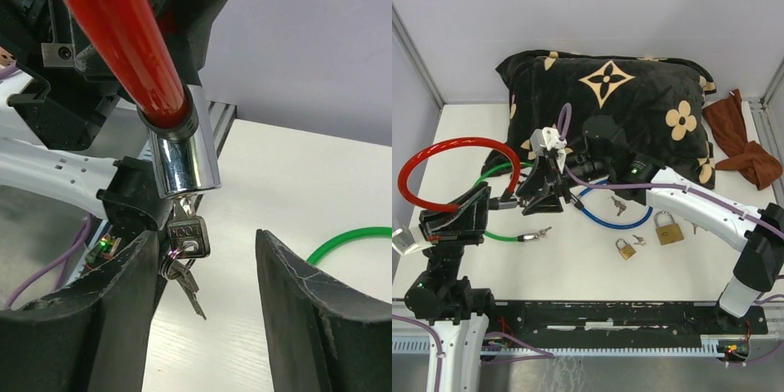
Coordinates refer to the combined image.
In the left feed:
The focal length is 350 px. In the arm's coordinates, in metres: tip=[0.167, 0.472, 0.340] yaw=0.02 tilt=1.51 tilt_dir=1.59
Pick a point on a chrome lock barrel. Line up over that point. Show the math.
Chrome lock barrel: pixel (183, 156)
Going straight down, the gripper lands at: (206, 236)
Error right in the picture ≈ -0.006 m
Error up in the picture ≈ 0.010 m
Picture right, in the arm's axes = (cos(yaw), sin(yaw)) = (cos(0.02), sin(0.02)) = (1.000, 0.020)
Picture up, in the arm's axes = (-sin(yaw), cos(yaw)) = (-0.020, 1.000)
Move = error right × picture right + error up × picture up = -0.006 × (1.000, 0.020) + 0.010 × (-0.020, 1.000) = (-0.006, 0.010) m
New position = tip + move = (0.167, 0.472) + (-0.006, 0.010) = (0.161, 0.482) m
Distance to move = √((-0.006)² + 0.010²) = 0.012 m
Lined up before moving (within 0.02 m)? 0.012 < 0.02, so yes
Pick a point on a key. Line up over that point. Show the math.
Key: pixel (187, 235)
Going straight down, the gripper lands at: (206, 236)
Error right in the picture ≈ -0.006 m
Error up in the picture ≈ -0.008 m
Picture right, in the arm's axes = (cos(yaw), sin(yaw)) = (cos(0.02), sin(0.02)) = (1.000, 0.020)
Picture up, in the arm's axes = (-sin(yaw), cos(yaw)) = (-0.020, 1.000)
Move = error right × picture right + error up × picture up = -0.006 × (1.000, 0.020) + (-0.008) × (-0.020, 1.000) = (-0.006, -0.008) m
New position = tip + move = (0.167, 0.472) + (-0.006, -0.008) = (0.161, 0.464) m
Distance to move = √((-0.006)² + (-0.008)²) = 0.010 m
Lined up before moving (within 0.02 m)? 0.010 < 0.02, so yes
